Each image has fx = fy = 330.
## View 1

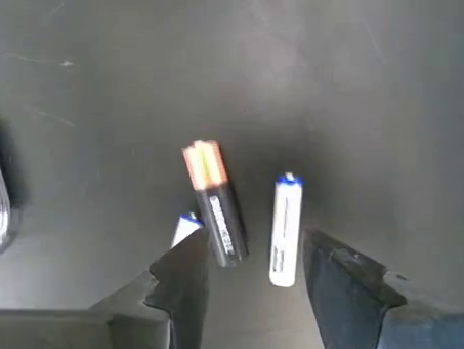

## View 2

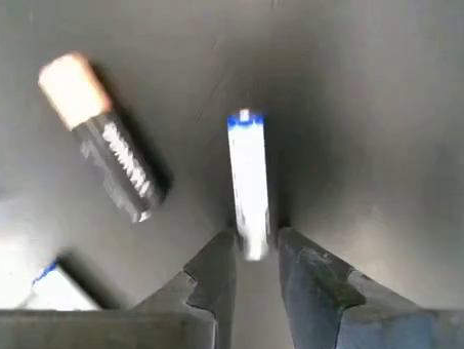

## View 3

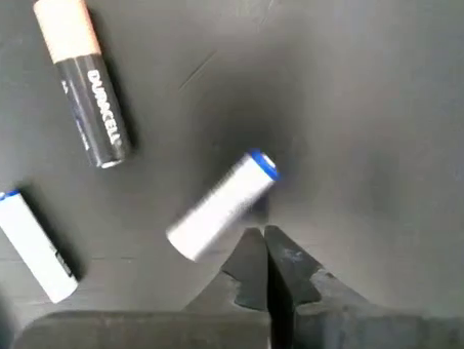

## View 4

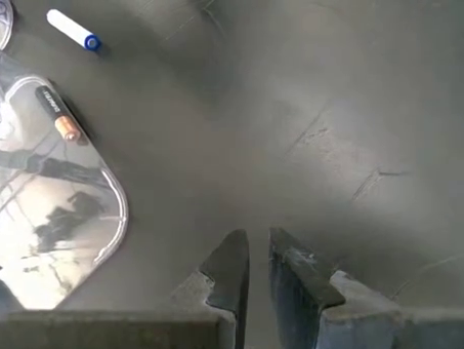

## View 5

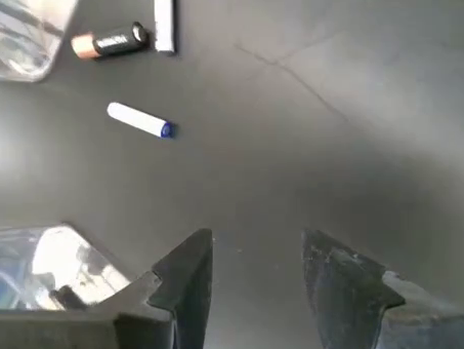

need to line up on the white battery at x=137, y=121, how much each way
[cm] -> left 6.3, up 2.1
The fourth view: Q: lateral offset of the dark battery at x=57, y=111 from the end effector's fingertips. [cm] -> left 11.7
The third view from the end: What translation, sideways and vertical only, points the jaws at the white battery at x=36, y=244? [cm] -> left 7.6, down 0.4
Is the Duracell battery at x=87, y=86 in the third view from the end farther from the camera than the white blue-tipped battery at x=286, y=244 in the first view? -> no
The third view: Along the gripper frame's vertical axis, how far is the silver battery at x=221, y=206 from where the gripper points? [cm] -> up 0.8
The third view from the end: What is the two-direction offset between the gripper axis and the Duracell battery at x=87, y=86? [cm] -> left 5.1, up 4.9
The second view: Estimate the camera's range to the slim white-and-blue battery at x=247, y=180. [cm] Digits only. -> 9.9
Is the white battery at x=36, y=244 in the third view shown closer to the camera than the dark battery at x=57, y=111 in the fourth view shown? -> yes
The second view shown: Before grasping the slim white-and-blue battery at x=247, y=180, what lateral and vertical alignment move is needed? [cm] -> left 0.3, up 2.3
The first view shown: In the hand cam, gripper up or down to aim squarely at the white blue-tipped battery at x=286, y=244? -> down
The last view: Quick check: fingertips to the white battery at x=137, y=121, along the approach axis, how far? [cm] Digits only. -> 11.0
